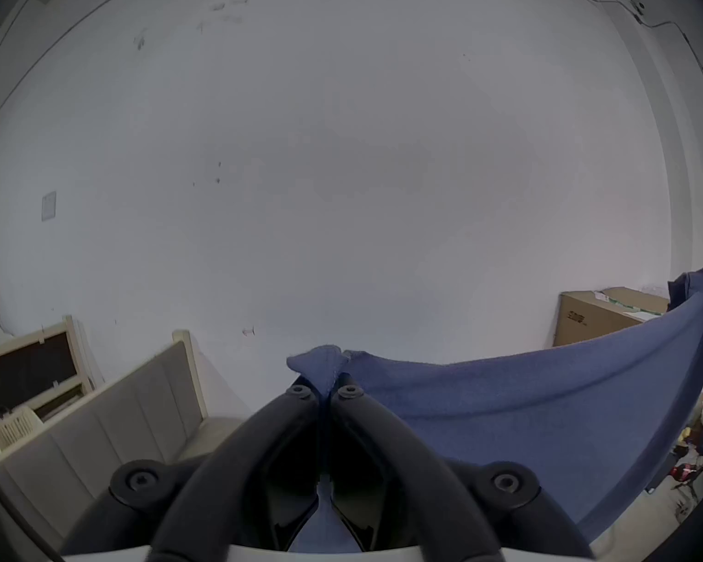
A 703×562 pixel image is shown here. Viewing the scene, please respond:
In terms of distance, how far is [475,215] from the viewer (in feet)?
2.711

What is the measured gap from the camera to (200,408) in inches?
34.88

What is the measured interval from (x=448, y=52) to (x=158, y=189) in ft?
4.171

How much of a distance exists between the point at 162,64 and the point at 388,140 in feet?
3.599

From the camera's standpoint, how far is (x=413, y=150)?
30.90 inches

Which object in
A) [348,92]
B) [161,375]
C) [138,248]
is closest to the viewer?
[161,375]

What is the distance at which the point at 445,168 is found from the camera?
796 millimetres

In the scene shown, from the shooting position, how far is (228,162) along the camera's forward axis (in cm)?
77.9

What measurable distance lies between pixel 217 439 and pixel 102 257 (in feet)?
3.150

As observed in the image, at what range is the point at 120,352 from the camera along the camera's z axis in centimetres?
90.4

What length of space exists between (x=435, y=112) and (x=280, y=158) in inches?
22.48

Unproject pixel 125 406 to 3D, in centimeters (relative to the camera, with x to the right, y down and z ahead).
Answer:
(-61.6, 37.2, 48.6)

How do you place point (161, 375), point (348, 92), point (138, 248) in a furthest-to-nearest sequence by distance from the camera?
point (138, 248) → point (348, 92) → point (161, 375)

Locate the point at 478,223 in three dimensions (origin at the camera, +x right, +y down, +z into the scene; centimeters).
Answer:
(44.7, -19.3, 83.1)

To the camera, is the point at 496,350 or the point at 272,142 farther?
the point at 496,350

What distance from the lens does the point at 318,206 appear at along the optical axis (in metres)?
0.816

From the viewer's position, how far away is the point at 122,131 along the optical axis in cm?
72.4

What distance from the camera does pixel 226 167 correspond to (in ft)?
2.569

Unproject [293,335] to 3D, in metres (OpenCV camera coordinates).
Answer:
(-0.202, 0.195, 0.893)

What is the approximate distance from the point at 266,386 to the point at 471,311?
820mm

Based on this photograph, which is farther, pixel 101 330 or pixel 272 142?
pixel 101 330

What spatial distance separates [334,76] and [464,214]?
2.188 ft
